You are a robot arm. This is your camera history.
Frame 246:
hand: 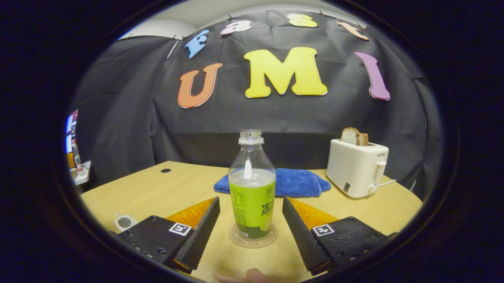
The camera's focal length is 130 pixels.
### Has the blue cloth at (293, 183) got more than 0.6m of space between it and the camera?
nope

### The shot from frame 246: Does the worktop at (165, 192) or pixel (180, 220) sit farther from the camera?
the worktop at (165, 192)

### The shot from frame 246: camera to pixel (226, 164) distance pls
roughly 0.617m

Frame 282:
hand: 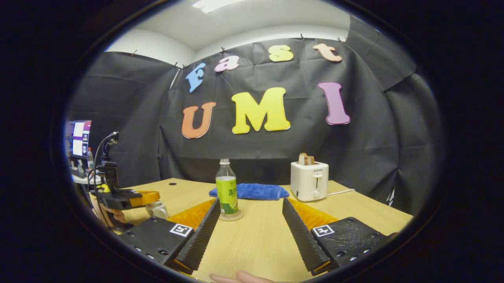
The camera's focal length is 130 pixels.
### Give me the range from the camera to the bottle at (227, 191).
roughly 0.328m

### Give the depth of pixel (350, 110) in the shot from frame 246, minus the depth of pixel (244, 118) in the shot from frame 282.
-0.400m

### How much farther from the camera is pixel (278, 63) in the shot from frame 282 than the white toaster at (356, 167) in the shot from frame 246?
0.533m

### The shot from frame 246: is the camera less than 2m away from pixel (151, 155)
yep

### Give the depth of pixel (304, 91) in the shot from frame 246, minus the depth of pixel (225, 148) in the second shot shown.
-0.347m

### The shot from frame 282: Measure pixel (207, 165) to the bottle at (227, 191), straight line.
roughly 0.543m

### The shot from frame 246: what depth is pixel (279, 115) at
roughly 0.493m

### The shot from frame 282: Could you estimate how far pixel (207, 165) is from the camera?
roughly 0.815m

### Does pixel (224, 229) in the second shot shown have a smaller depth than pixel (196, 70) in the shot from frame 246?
yep

